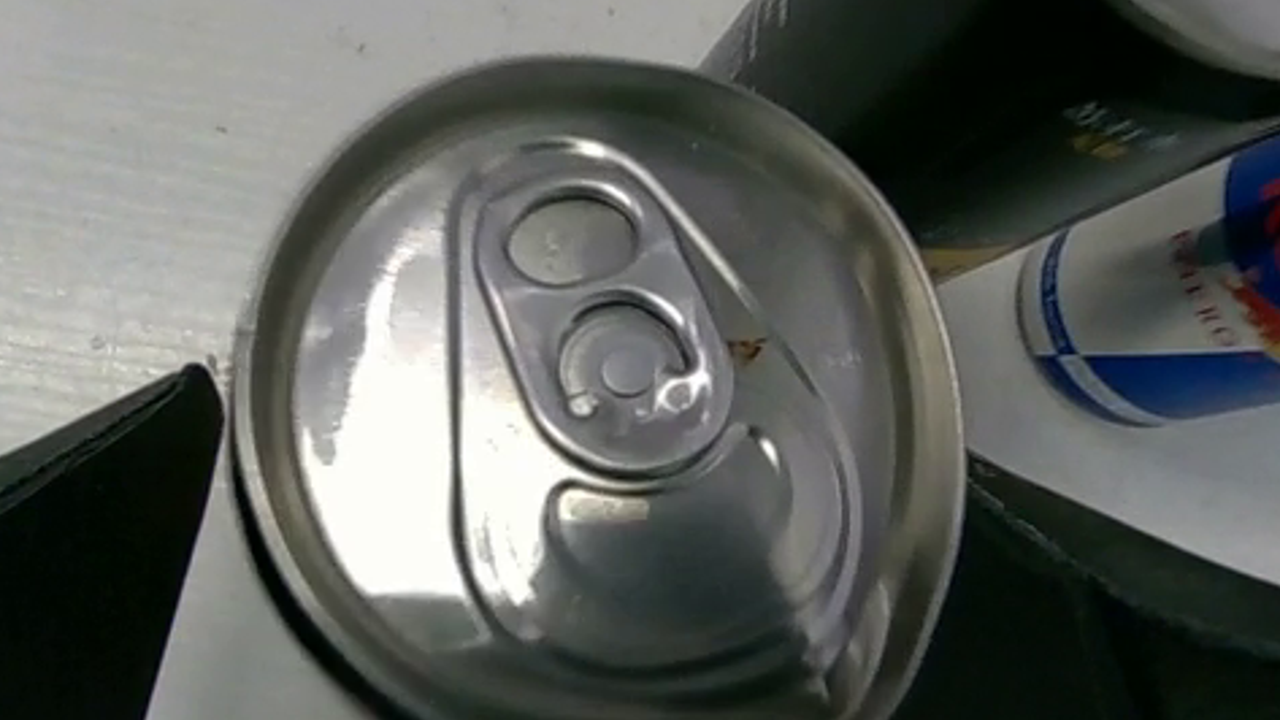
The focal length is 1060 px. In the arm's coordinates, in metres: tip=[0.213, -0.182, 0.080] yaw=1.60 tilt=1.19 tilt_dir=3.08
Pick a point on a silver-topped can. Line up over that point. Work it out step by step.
Silver-topped can: at (599, 426)
Going straight down, the gripper lands at: (514, 403)
Offset right in the picture ≈ -0.007 m (measured in the arm's xy plane; from this camera angle, the point appears right of the landing spot)
Offset up in the picture ≈ -0.015 m
Picture right, in the arm's axes = (cos(yaw), sin(yaw)) = (cos(1.60), sin(1.60)) = (-0.029, 1.000)
Picture up, in the arm's axes = (-sin(yaw), cos(yaw)) = (-1.000, -0.029)
Move = offset right × picture right + offset up × picture up = -0.007 × (-0.029, 1.000) + (-0.015) × (-1.000, -0.029) = (0.015, -0.007) m
Target = tip + move = (0.213, -0.182) + (0.015, -0.007) = (0.228, -0.189) m
Distance to move = √(0.015² + (-0.007)²) = 0.017 m
Lined up already (within 0.02 m)? 0.017 < 0.02, so yes
